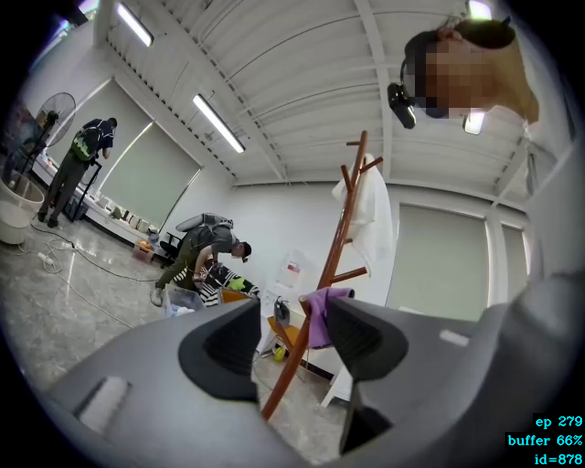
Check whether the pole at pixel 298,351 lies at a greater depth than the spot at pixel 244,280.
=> no
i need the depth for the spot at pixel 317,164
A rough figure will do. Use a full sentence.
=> Seen from the camera, the spot at pixel 317,164 lies at a depth of 2.3 m.
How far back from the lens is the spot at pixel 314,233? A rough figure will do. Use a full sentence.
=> In camera coordinates, the spot at pixel 314,233 has a depth of 2.0 m.
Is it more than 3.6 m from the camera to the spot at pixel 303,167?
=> no
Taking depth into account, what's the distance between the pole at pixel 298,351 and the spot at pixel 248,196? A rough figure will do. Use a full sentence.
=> The spot at pixel 248,196 lies at a distance from the pole at pixel 298,351 of about 3.4 m.
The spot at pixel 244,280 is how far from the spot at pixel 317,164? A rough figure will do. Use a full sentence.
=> The straight-line distance between the spot at pixel 317,164 and the spot at pixel 244,280 is 2.3 m.
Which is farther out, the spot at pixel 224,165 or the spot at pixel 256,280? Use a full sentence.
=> Seen from the camera, of the spot at pixel 224,165 and the spot at pixel 256,280 the further one is the spot at pixel 224,165.
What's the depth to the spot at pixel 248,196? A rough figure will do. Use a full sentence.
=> The depth at the spot at pixel 248,196 is 3.2 m.
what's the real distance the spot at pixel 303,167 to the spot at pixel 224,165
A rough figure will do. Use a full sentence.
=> The 3D distance between the spot at pixel 303,167 and the spot at pixel 224,165 comes to 2.3 m.
